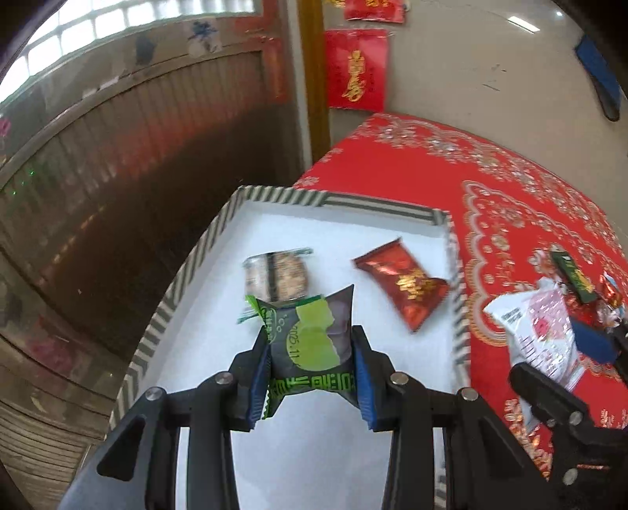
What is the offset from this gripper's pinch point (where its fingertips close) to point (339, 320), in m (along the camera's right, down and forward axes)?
(0.013, -0.013, -0.029)

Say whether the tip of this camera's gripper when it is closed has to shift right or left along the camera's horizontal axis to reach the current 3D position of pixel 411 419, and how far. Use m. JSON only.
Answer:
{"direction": "right", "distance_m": 0.030}

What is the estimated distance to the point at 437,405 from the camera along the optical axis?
2.60 inches

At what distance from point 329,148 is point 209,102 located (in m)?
0.467

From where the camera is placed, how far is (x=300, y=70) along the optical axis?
0.471 m

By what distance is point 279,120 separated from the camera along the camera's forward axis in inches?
21.38

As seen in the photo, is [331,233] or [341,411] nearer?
[341,411]

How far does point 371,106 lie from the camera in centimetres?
53.3

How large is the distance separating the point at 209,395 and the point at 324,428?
10.2 cm

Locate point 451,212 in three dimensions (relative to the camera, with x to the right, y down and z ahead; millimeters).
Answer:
(177, -72, 260)

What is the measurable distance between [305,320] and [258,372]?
0.030 m

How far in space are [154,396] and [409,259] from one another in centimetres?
19.0

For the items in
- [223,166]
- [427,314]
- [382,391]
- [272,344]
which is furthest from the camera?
[223,166]

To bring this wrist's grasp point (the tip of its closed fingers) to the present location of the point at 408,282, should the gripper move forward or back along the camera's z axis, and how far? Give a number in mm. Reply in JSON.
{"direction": "forward", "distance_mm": 40}

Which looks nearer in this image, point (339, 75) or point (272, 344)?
point (272, 344)

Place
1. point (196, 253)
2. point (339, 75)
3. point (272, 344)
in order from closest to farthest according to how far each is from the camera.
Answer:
point (272, 344), point (196, 253), point (339, 75)

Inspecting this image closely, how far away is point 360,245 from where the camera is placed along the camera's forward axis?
229mm

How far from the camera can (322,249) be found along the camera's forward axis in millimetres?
227

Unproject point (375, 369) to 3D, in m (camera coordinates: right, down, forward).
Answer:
(0.025, 0.038, 0.084)

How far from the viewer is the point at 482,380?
141mm

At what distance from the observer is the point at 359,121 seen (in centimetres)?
60.9

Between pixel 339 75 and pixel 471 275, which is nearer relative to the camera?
pixel 471 275

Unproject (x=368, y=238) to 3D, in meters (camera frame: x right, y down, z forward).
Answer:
(0.058, -0.031, 0.234)

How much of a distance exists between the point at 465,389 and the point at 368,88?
27.34 inches

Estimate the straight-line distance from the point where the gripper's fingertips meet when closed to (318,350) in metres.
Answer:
0.036

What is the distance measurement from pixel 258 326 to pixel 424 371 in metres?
0.132

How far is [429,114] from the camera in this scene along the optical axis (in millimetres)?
496
